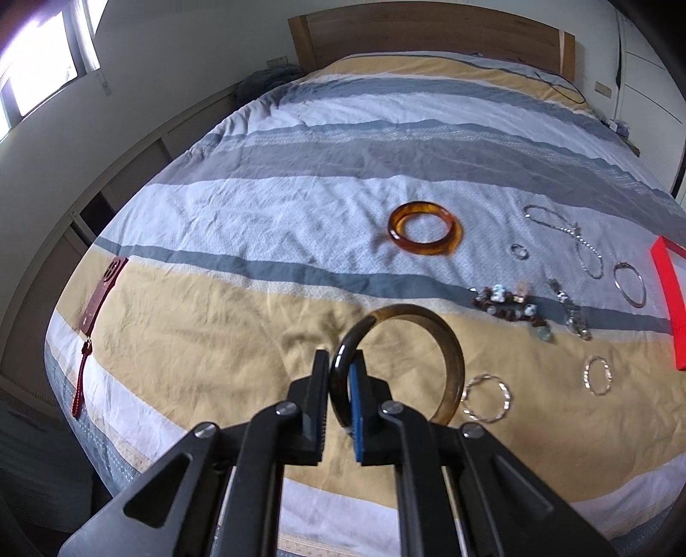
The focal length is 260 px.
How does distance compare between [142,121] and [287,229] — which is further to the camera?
[142,121]

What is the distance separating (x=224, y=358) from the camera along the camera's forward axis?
0.22m

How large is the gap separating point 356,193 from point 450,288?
0.19m

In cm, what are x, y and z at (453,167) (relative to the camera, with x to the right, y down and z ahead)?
(17.3, -18.3, 34.2)

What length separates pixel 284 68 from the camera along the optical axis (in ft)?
4.19

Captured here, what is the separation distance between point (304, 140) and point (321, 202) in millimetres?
262

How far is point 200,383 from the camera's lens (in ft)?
0.69

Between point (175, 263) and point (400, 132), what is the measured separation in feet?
1.53

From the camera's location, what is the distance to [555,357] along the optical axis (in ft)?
0.53

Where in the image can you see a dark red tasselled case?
[101, 296]

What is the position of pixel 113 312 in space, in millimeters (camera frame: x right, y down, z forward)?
(-331, 35, 279)

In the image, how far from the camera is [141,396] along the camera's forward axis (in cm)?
20.3

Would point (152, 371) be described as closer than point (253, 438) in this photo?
No

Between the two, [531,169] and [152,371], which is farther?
[531,169]

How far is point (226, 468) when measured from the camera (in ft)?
0.21

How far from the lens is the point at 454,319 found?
0.20 metres

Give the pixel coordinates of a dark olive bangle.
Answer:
(450, 356)

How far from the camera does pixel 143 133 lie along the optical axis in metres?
0.87

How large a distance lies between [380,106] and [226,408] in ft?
2.40
